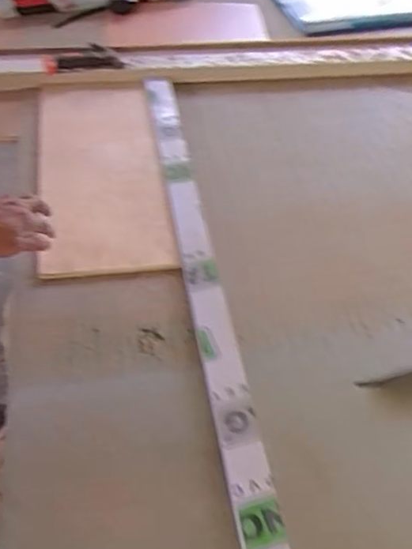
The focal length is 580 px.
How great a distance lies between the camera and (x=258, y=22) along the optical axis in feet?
4.733

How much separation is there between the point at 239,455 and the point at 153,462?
10.0 cm

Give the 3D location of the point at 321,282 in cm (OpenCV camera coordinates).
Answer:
(16.9, 1.2, 85.6)

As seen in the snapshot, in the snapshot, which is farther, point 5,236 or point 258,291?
point 258,291

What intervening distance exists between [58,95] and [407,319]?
764 mm

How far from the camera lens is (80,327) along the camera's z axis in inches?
30.62

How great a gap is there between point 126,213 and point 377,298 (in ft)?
1.334

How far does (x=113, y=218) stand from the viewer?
3.026ft

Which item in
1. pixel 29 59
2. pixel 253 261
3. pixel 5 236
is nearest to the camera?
pixel 5 236

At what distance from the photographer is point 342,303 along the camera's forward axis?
2.736 feet

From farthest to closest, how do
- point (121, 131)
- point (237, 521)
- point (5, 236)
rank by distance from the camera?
point (121, 131) → point (5, 236) → point (237, 521)

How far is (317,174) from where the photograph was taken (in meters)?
1.031

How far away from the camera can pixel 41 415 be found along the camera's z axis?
0.692 m

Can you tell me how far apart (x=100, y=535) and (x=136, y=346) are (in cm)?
24.2

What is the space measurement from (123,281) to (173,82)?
21.47 inches

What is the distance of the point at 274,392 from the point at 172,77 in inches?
29.55

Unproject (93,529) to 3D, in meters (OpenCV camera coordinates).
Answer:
(-0.121, 0.275, 0.617)

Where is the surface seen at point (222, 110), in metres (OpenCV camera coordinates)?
(0.032, -0.321, 1.148)

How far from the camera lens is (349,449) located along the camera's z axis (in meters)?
0.683

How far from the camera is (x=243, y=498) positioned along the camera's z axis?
62.7 centimetres

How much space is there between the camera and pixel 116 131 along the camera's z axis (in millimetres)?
1058

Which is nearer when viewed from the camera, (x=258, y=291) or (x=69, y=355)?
(x=69, y=355)

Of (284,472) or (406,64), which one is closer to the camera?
(284,472)
